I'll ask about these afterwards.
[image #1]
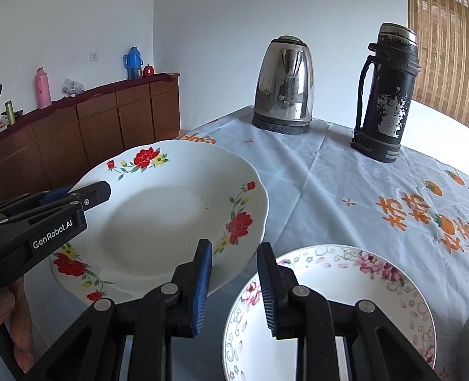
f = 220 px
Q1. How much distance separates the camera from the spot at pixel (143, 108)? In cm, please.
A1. ~193.8 centimetres

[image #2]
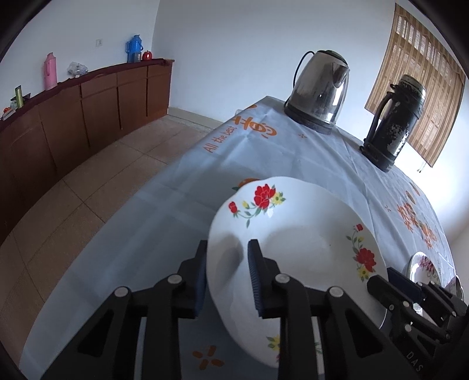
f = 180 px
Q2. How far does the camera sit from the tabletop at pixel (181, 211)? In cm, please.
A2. ~15.9 centimetres

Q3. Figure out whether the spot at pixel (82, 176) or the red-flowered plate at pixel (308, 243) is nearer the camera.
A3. the red-flowered plate at pixel (308, 243)

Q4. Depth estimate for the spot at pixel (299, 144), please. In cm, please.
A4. ~31.9 centimetres

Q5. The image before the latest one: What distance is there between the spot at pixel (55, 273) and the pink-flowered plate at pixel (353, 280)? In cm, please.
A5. ~24.5 centimetres

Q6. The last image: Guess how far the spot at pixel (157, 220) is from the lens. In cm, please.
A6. ~14.6 centimetres

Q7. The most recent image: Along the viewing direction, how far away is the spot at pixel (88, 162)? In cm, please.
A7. ~127.5 centimetres

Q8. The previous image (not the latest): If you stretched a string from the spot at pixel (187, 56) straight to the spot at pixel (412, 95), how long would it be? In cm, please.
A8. ~222.7 centimetres

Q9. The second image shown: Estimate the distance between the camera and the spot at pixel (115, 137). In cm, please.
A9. ~151.9 centimetres

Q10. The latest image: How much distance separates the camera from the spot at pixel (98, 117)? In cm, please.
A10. ~118.7 centimetres

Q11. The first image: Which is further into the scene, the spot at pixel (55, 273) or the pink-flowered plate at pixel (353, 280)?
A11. the pink-flowered plate at pixel (353, 280)

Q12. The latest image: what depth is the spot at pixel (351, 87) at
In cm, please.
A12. ~111.8 centimetres

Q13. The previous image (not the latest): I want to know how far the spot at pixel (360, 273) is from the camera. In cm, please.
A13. ~17.3 centimetres

